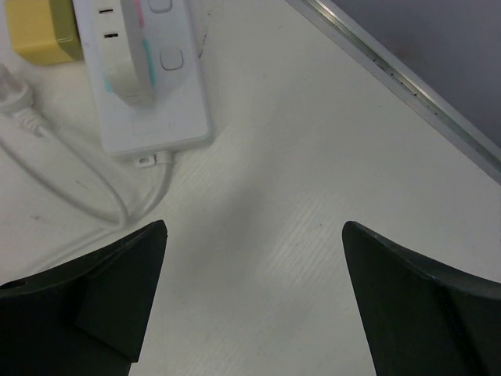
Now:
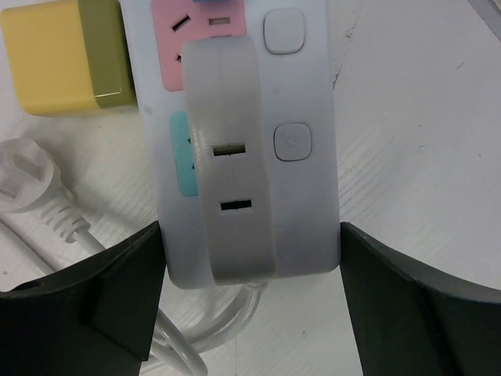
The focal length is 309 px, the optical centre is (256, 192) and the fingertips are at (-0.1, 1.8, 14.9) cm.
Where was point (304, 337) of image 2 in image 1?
[205, 214]
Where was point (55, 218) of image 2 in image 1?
[27, 118]
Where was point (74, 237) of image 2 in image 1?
[41, 131]
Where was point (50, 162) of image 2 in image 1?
[27, 84]
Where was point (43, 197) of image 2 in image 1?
[20, 101]
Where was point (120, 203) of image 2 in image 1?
[72, 118]
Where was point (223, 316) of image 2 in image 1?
[146, 198]
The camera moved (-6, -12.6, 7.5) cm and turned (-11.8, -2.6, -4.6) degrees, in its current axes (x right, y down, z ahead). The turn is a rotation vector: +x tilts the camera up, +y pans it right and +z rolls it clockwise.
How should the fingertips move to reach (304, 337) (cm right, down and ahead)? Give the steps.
Same point in image 1: (205, 214)
Lens distortion: small
With the camera's turn undone = (205, 214) rotated by (11.8, 2.6, 4.6) degrees = (220, 147)
Parallax in y = 147 - 337 = -190 px
Pixels from centre = 147 - 192 = -45 px
Depth = (focal length · move down - pixels from centre · move ahead) / parallax = (309 · (-12.6) - (-45) · 7.5) / (-190) = (-3893.4 - (-337.5)) / (-190) = -3555.9 / (-190) = 18.7 cm
Right of the camera = (x - centre x) · depth / focal length = (304 - 256) · 18.7 / 309 = 2.9 cm
Down from the camera = (y - centre y) · depth / focal length = (337 - 192) · 18.7 / 309 = 8.8 cm
Offset = (right, down, depth) - fingertips = (2.9, 8.8, 18.7) - (-0.1, 1.8, 14.9) = (3.0, 7.0, 3.8) cm
Is that point where the fingertips would close? no
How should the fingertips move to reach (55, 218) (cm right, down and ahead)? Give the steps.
Same point in image 1: (27, 118)
Lens distortion: small
With the camera's turn undone = (27, 118) rotated by (11.8, 2.6, 4.6) degrees = (40, 31)
Parallax in y = 31 - 218 = -187 px
Pixels from centre = 31 - 192 = -161 px
Depth = (focal length · move down - pixels from centre · move ahead) / parallax = (309 · (-12.6) - (-161) · 7.5) / (-187) = (-3893.4 - (-1207.5)) / (-187) = -2685.9 / (-187) = 14.4 cm
Right of the camera ≈ -9.6 cm
Down from the camera ≈ 1.2 cm
Offset = (right, down, depth) - fingertips = (-9.6, 1.2, 14.4) - (-0.1, 1.8, 14.9) = (-9.5, -0.6, -0.5) cm
Is that point where the fingertips would close? no
